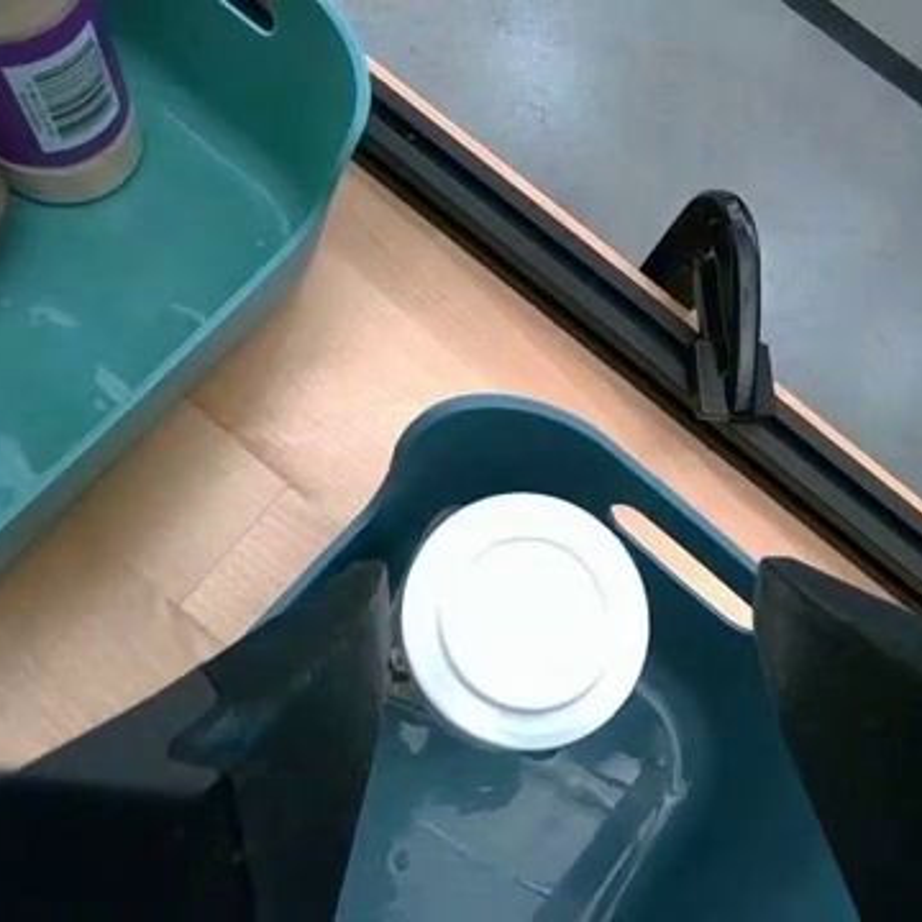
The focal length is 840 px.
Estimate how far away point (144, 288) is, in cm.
26.3
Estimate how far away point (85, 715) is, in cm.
23.0
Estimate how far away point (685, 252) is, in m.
0.287
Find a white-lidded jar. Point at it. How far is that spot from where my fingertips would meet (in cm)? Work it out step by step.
Where the fingertips would meet: at (567, 603), depth ≈ 10.9 cm
White-lidded jar: at (523, 598), depth ≈ 14.7 cm
Forward = object depth − fingertip depth = 14.7 − 10.9 = 3.8 cm
Right of the fingertips ≈ -0.4 cm
Down from the fingertips ≈ 0.5 cm
Straight-line distance = √(forward² + right² + down²) = √(3.8² + (-0.4)² + 0.5²) = 3.9 cm
